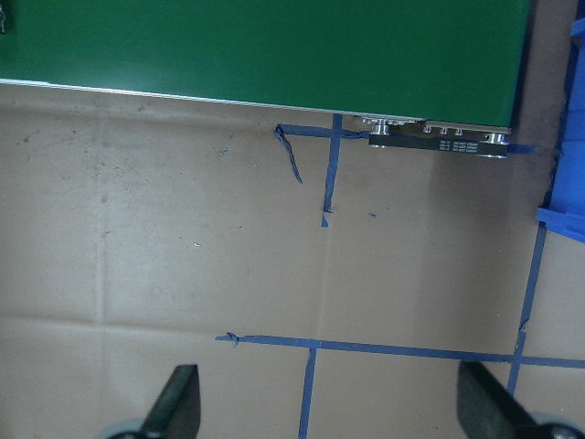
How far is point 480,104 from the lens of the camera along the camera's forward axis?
37.9 cm

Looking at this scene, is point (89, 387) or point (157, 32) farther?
point (89, 387)

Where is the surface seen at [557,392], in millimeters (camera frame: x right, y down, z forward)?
(312, 206, 502)

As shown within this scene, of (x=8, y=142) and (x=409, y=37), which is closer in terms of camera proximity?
(x=409, y=37)

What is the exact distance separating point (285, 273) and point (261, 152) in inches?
5.41

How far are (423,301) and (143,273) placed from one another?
31.8 centimetres

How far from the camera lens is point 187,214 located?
18.39 inches

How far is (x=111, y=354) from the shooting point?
0.496 meters

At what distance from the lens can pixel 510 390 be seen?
0.502 metres

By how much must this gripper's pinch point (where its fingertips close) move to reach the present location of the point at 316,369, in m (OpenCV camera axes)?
(0.014, 0.117, 0.338)

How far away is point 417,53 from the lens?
37.2cm

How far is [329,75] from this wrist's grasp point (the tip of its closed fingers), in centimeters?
28.4

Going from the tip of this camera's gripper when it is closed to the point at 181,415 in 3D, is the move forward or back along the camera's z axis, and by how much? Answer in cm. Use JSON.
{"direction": "back", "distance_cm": 3.7}

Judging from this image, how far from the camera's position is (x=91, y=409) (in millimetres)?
508

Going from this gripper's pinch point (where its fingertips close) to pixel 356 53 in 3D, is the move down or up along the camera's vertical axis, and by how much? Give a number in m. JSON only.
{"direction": "up", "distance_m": 0.203}

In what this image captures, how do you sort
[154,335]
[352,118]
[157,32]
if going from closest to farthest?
[157,32] → [352,118] → [154,335]

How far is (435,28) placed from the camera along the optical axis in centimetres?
36.9

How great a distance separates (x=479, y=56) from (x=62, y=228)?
0.456 m

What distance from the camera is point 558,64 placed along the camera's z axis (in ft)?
1.439

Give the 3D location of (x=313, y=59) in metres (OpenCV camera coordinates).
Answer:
(0.017, -0.140, 0.373)

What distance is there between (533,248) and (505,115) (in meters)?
0.173

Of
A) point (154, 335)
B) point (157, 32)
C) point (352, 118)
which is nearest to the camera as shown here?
point (157, 32)

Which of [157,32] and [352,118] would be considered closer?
[157,32]

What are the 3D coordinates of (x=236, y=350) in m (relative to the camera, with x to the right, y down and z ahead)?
(-0.068, 0.152, 0.494)

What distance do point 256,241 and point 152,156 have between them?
14.5cm

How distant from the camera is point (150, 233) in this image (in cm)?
47.1

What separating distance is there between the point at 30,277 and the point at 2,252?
0.041 m
